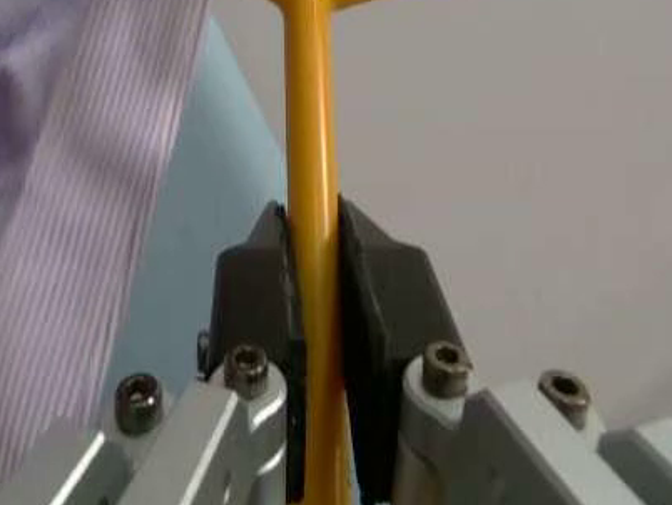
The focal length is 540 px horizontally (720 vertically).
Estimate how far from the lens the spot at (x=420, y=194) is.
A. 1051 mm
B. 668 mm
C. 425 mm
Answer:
B. 668 mm
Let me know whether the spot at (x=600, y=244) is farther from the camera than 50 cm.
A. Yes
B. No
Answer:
A. Yes
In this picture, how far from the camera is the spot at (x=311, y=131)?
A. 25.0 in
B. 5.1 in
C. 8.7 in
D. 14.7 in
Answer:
B. 5.1 in
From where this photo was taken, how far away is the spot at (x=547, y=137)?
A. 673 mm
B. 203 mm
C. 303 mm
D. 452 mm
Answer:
A. 673 mm
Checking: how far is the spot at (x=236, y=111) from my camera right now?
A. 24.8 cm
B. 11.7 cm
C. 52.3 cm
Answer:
C. 52.3 cm
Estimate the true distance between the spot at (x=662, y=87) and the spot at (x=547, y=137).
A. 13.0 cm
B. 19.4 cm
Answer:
A. 13.0 cm
